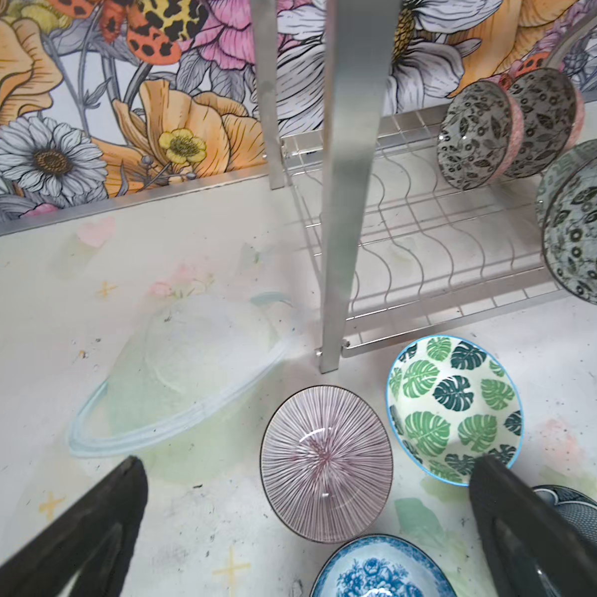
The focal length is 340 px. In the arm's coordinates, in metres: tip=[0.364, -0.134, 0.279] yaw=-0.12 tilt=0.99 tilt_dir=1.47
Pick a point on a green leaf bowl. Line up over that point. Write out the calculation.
Green leaf bowl: pixel (453, 407)
Going straight down, the gripper lands at: (315, 491)
Offset right in the image ≈ 0.145 m
Offset up in the image ≈ 0.069 m
Image right, in the arm's axes = (cos(yaw), sin(yaw)) = (cos(-0.12), sin(-0.12)) = (0.993, -0.120)
Image up, in the arm's axes = (-sin(yaw), cos(yaw)) = (0.120, 0.993)
Move = offset right * image right + offset up * image up = 0.145 * (0.993, -0.120) + 0.069 * (0.120, 0.993) = (0.152, 0.051) m
Goal = tip + move = (0.364, -0.134) + (0.152, 0.051) = (0.516, -0.083) m
Distance to move = sqrt(0.152^2 + 0.051^2) = 0.160 m
Lined up before moving (within 0.02 m)? 0.160 >= 0.02, so no
